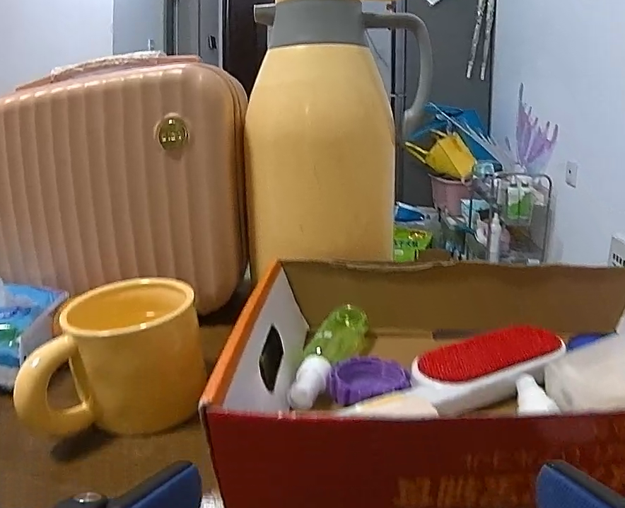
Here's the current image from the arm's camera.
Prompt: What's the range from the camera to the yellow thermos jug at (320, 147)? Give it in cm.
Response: 43.9 centimetres.

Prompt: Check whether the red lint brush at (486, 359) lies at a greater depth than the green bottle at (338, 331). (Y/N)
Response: N.

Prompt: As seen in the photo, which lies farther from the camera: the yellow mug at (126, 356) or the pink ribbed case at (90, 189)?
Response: The pink ribbed case.

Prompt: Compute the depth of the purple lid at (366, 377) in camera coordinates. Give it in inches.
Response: 13.6 inches.

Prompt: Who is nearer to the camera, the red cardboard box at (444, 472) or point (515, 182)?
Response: The red cardboard box at (444, 472).

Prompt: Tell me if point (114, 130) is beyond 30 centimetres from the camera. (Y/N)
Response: Y.

